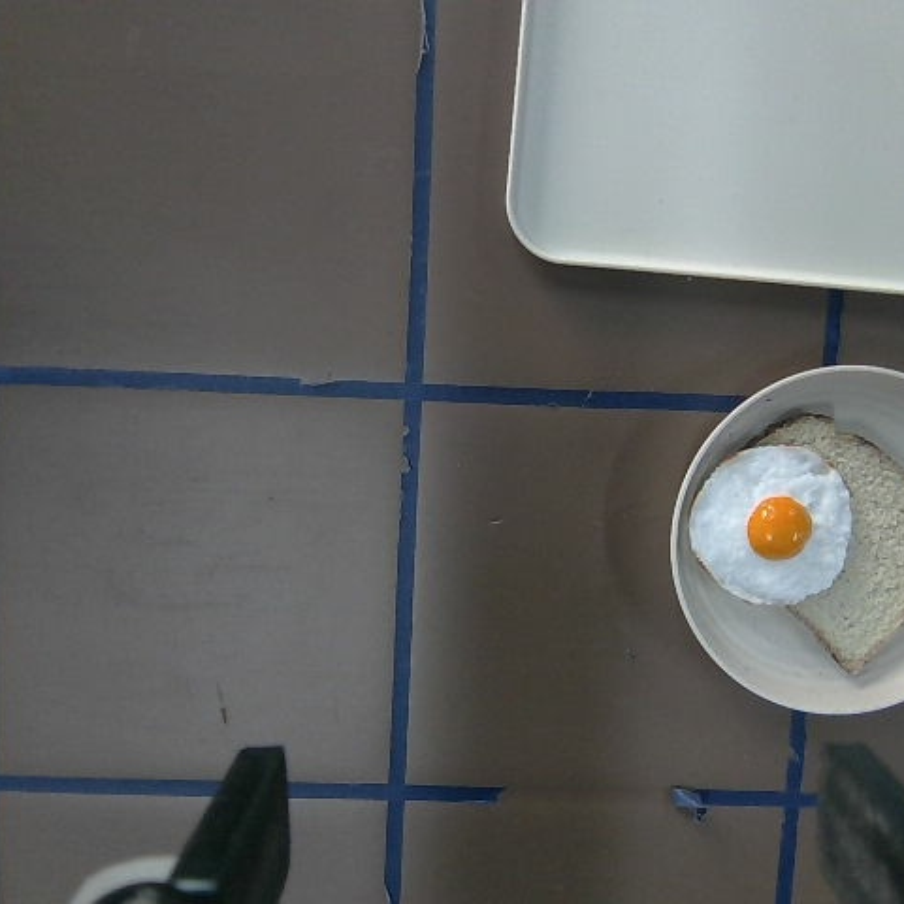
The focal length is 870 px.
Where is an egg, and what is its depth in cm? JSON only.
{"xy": [771, 518], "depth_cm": 48.1}
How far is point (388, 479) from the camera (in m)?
0.50
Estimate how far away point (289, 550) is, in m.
0.51
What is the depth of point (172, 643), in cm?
50.9
